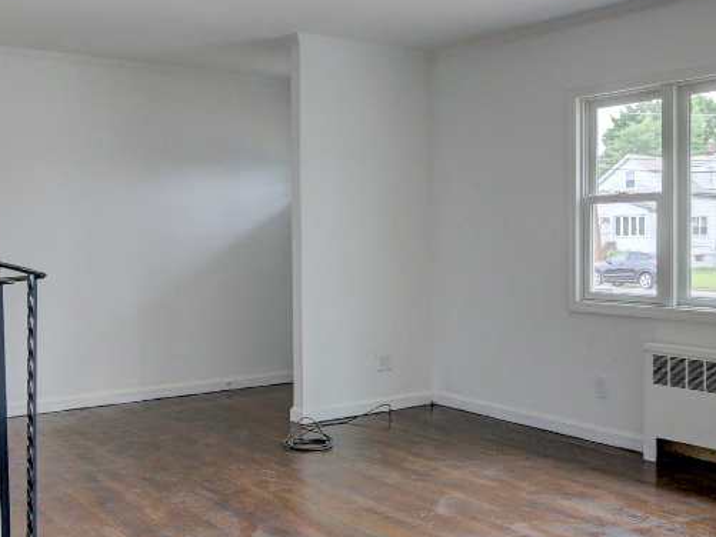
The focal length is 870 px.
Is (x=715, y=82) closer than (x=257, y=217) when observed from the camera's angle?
Yes

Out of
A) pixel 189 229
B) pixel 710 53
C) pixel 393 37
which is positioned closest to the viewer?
pixel 710 53

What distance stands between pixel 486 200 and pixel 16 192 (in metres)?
3.05

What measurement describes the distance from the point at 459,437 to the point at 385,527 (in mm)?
1563

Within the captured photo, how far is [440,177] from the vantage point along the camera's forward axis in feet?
19.3

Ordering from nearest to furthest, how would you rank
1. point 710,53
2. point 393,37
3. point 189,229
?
1. point 710,53
2. point 393,37
3. point 189,229

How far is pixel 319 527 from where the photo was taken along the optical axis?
3.55 meters

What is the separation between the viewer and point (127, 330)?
242 inches

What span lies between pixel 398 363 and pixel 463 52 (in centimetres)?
212

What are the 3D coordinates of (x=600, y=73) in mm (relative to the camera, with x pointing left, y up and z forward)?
(-1372, 1102, 4797)

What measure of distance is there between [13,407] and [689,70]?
4601mm

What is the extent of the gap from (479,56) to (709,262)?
204 cm

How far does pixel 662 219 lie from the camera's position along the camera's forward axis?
457 centimetres

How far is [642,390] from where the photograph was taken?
4585 mm

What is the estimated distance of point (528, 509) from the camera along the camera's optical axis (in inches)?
147

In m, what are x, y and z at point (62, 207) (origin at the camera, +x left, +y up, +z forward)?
(1.98, 0.41, 5.88)

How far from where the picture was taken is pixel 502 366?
5.50 metres

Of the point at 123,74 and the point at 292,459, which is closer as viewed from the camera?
the point at 292,459

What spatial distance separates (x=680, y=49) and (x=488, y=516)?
2.55m

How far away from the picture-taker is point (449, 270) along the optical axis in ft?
19.2

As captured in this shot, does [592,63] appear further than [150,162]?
No

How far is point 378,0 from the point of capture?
4.54 m

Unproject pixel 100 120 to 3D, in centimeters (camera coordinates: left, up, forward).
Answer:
(177, 103, 603)
